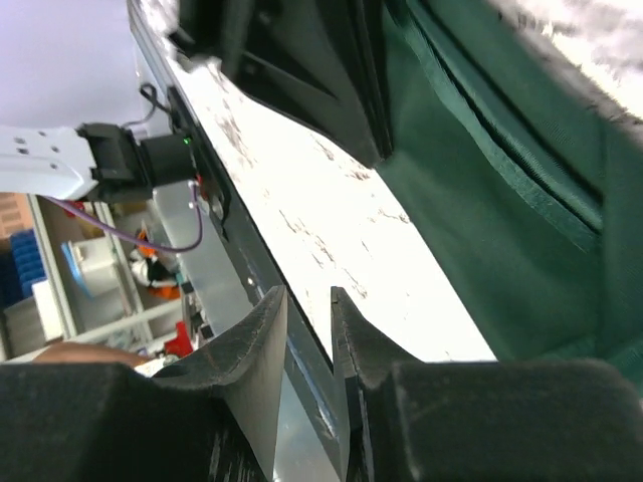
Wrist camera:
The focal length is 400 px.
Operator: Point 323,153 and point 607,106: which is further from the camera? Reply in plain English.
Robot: Point 323,153, by depth.
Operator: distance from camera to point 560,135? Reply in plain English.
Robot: About 122mm.
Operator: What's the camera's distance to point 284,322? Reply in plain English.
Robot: The camera is 148mm from point 284,322.
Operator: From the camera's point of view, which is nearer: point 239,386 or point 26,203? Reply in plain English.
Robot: Point 239,386 sits closer.
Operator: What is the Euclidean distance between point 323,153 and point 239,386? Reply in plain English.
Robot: The distance is about 206mm.
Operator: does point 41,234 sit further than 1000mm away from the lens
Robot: Yes
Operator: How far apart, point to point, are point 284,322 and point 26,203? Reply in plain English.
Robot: They're about 2806mm apart.
